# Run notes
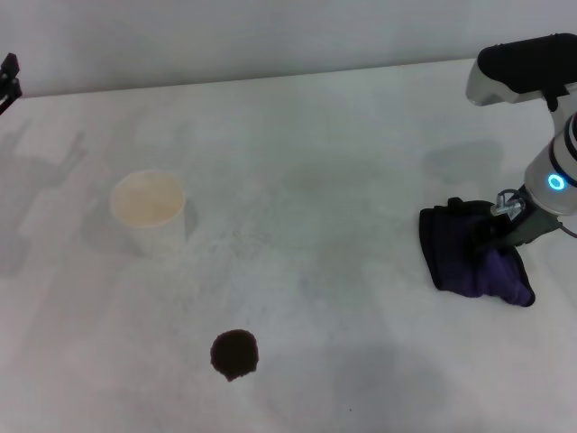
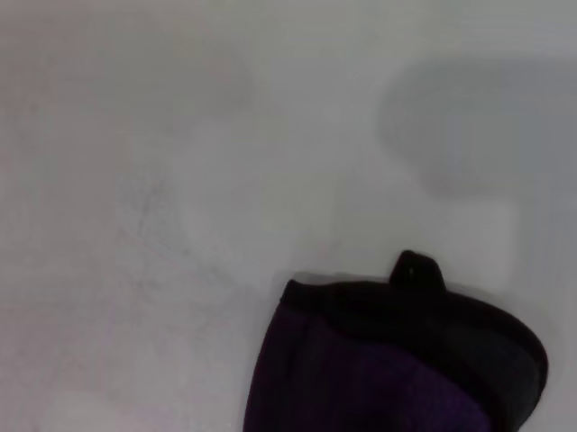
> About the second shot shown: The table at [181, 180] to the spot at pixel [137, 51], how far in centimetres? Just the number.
5
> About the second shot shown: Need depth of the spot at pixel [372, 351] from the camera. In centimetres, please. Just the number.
19
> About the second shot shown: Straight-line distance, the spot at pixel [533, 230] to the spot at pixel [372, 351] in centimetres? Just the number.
8
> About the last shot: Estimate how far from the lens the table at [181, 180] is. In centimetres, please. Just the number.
21
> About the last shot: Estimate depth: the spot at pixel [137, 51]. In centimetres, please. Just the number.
20
